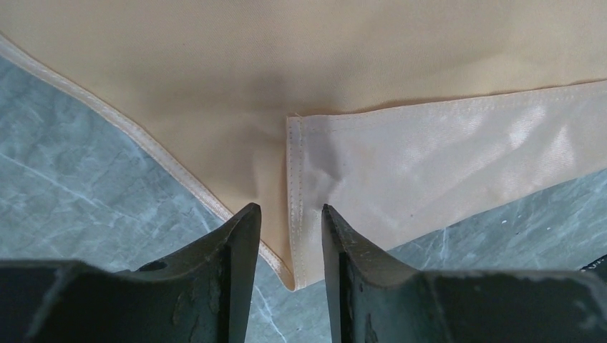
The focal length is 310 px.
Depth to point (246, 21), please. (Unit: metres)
0.119 meters
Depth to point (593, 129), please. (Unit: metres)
0.180 meters
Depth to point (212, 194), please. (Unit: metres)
0.157 meters
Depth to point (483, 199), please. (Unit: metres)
0.191 meters
